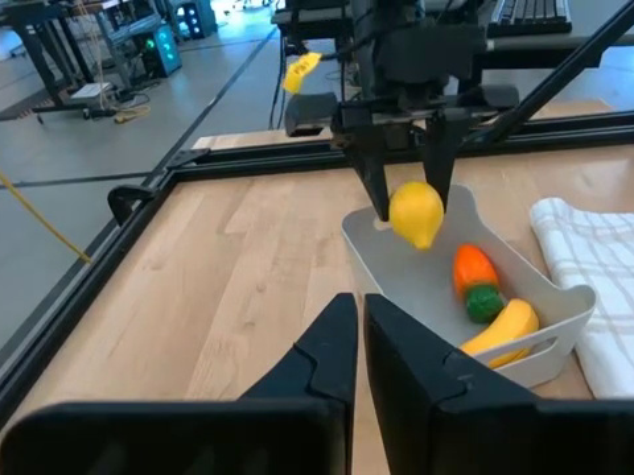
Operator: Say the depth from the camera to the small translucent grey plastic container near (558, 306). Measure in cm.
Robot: I'd say 33.0 cm.
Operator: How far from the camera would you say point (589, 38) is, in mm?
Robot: It's about 538 mm away.
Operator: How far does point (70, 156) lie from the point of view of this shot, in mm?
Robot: Somewhere near 3286 mm.
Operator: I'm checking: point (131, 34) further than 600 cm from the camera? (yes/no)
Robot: No.
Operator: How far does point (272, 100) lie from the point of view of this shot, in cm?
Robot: Roughly 360.9 cm.
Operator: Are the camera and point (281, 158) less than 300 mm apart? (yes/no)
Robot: No.
